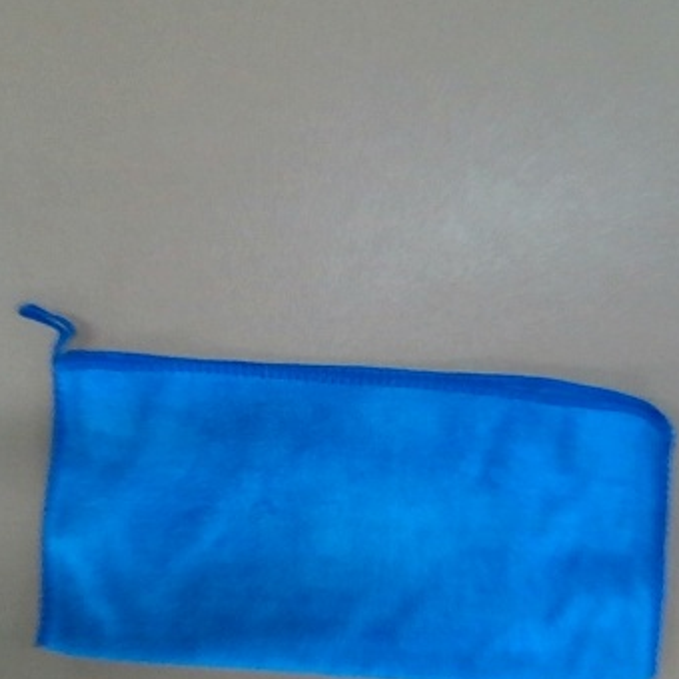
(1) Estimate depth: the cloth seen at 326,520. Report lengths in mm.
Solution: 364mm
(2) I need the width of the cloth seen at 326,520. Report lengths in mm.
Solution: 147mm
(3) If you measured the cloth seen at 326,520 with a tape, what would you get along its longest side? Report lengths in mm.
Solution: 290mm
